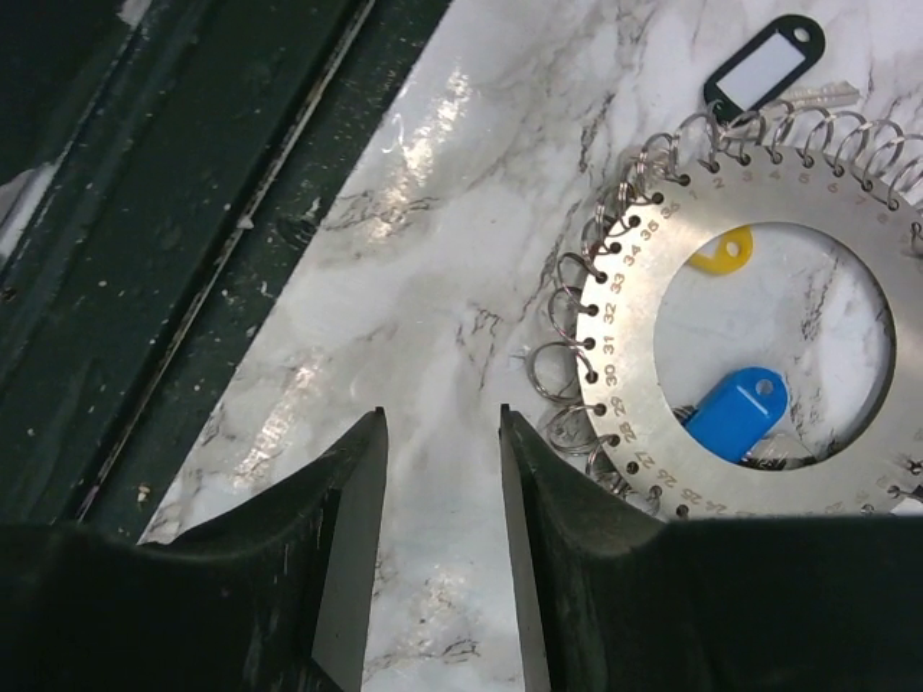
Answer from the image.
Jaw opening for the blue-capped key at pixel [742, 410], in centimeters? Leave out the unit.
2.3
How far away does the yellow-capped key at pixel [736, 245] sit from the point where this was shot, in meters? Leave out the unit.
0.201
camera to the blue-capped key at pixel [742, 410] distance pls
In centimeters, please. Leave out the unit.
19.5
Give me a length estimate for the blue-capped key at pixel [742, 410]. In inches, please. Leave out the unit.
1.4
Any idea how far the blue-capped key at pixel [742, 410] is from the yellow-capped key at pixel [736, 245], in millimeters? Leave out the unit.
58
